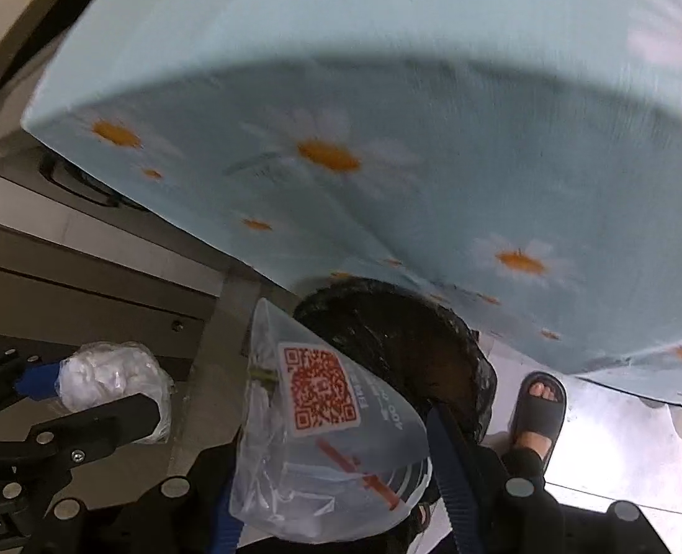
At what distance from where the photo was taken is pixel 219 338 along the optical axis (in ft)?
3.471

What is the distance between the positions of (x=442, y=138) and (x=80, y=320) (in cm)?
85.6

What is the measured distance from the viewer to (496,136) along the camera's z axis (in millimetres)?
80

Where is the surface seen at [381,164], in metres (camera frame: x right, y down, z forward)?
(0.013, -0.036, 0.118)

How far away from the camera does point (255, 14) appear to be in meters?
0.081

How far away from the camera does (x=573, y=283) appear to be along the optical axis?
15.0 centimetres

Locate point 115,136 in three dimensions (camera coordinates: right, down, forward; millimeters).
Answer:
(-105, -69, 148)

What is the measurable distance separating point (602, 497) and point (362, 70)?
3.299 feet

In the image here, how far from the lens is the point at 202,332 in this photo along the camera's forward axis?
1.079 m

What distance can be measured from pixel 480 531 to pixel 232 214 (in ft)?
0.788

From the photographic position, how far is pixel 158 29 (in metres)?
0.102

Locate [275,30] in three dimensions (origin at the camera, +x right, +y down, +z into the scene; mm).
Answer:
(-15, -59, 76)

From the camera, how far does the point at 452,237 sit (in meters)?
0.165

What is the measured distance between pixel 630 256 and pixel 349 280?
0.320 m

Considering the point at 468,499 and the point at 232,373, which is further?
the point at 232,373

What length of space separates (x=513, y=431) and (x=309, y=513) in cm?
83.0

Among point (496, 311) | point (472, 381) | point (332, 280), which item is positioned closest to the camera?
point (496, 311)

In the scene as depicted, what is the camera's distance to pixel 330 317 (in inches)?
16.88

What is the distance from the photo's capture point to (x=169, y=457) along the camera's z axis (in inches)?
40.41

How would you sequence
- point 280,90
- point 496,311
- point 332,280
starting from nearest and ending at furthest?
point 280,90 → point 496,311 → point 332,280

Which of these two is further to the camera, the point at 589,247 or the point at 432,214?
the point at 432,214

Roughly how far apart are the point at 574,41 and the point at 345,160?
3.32 inches
